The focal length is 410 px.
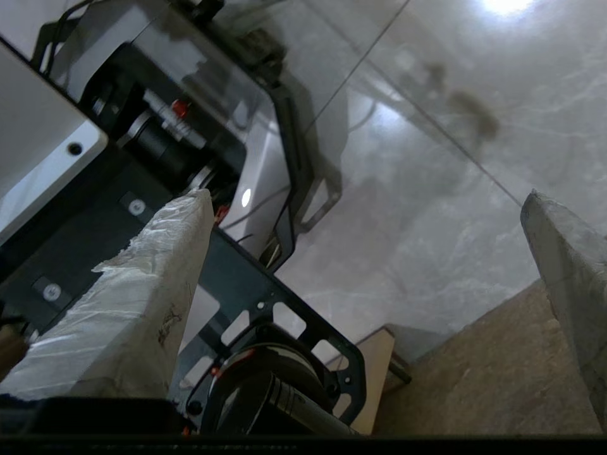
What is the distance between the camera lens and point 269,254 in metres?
0.808

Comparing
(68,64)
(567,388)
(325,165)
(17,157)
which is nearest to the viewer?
(17,157)

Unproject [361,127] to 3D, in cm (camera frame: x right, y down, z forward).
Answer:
(12.0, -20.6, 84.0)

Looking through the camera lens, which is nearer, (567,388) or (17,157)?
(17,157)

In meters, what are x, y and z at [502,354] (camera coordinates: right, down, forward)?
(0.385, 0.246, 0.760)

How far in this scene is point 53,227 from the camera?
0.348 meters

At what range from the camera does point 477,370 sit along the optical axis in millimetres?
790

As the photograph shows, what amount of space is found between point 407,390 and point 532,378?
0.365 meters

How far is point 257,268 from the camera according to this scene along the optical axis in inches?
13.92

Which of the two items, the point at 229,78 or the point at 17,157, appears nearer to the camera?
the point at 17,157

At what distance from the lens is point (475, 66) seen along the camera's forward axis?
28.17 inches

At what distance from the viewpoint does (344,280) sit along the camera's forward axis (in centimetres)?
101.4

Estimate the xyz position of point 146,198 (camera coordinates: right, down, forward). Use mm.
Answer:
(-129, -24, 349)

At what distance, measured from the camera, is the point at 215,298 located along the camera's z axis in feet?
1.148

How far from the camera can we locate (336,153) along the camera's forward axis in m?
0.884

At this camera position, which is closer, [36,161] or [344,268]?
[36,161]

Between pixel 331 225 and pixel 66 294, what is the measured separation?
669 mm

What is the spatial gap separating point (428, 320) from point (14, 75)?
90.0 cm

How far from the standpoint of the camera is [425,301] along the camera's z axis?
3.140 ft

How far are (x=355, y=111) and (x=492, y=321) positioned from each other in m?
0.543

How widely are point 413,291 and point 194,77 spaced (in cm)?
65.5

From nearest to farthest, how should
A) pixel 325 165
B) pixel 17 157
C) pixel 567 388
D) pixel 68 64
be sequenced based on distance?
pixel 17 157
pixel 567 388
pixel 68 64
pixel 325 165

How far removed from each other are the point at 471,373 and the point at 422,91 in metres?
0.567
